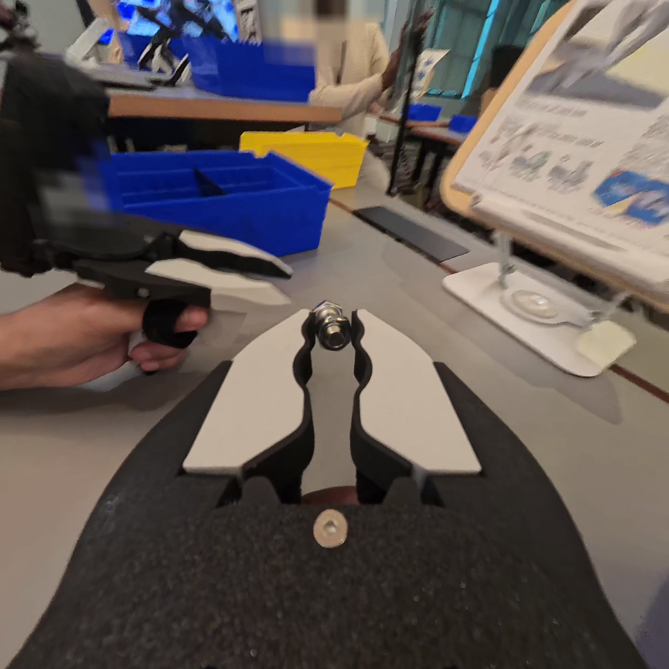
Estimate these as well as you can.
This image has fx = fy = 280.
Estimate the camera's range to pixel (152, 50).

1035 mm

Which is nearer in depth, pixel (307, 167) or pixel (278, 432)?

Pixel (278, 432)

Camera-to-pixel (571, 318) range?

395 mm

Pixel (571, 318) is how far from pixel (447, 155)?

2569 mm

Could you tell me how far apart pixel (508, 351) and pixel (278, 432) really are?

354 mm

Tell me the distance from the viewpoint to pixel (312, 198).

403 mm

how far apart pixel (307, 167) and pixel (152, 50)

983 mm

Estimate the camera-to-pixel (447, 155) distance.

2386 mm

